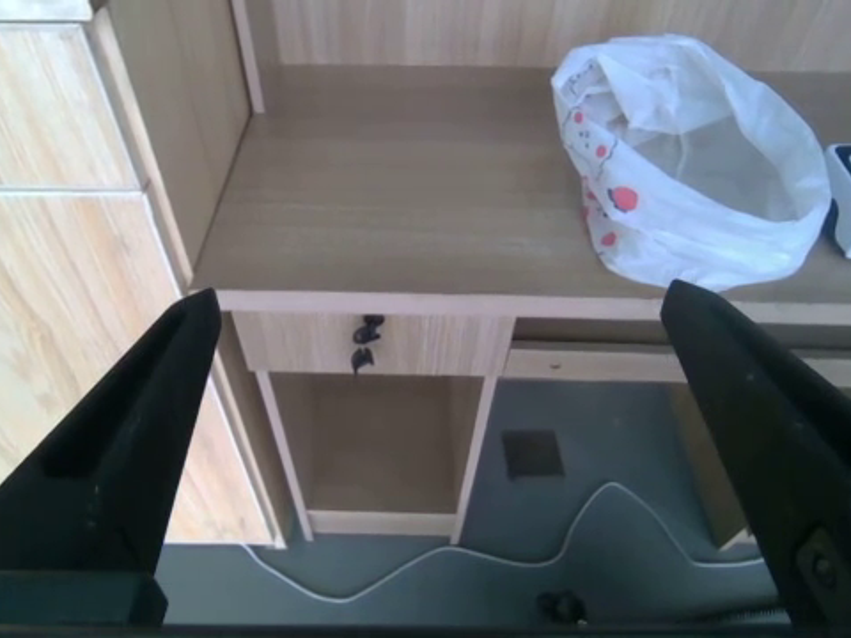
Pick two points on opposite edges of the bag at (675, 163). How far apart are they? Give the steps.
Physical span: about 24.8 cm
Opposite edges: (582, 182), (815, 135)
Span in the image = sqrt((815 - 582)^2 + (182 - 135)^2) = 238 px
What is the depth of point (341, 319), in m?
0.586
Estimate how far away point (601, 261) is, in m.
0.584
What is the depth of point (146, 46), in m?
0.445
